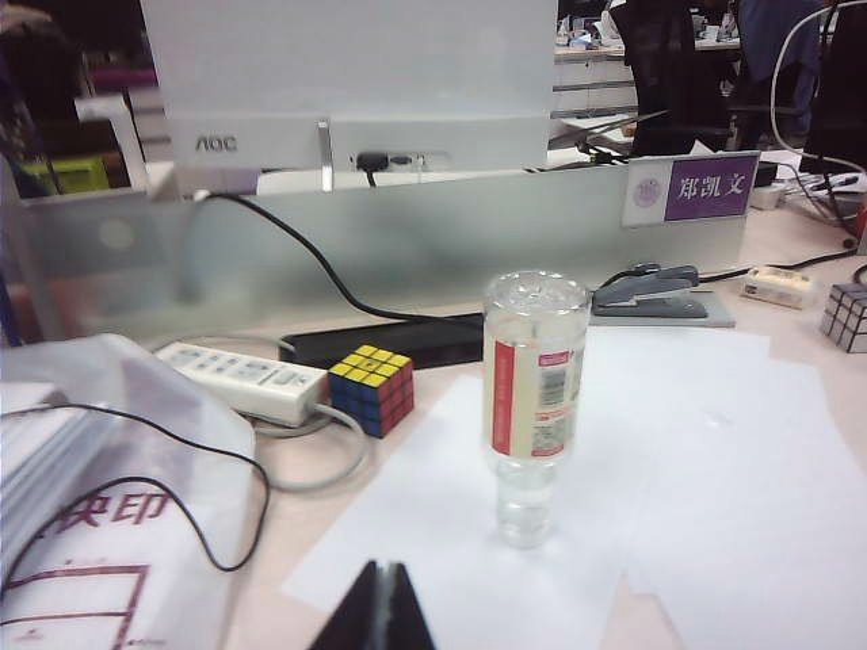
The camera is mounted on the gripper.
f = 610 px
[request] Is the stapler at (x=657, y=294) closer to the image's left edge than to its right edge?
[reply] No
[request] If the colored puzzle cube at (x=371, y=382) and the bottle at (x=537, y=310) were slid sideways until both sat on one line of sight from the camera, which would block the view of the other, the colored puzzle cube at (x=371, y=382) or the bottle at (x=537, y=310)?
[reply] The bottle
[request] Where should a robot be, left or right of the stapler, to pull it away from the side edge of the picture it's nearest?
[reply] Left
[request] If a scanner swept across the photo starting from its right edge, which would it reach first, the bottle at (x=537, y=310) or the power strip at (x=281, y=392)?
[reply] The bottle
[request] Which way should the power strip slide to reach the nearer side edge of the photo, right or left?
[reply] Left
